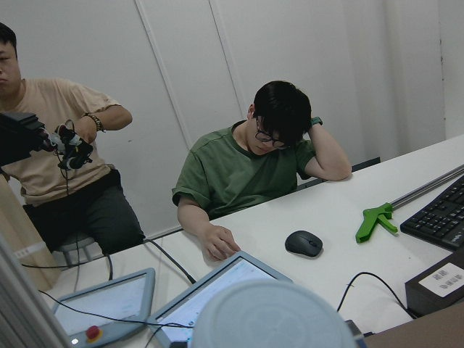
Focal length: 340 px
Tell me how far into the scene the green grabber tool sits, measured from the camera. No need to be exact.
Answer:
35 inches
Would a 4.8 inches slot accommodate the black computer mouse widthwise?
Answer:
yes
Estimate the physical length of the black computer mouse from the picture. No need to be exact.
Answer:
4 inches
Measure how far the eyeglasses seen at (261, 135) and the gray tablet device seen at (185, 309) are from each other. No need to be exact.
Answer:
24 inches
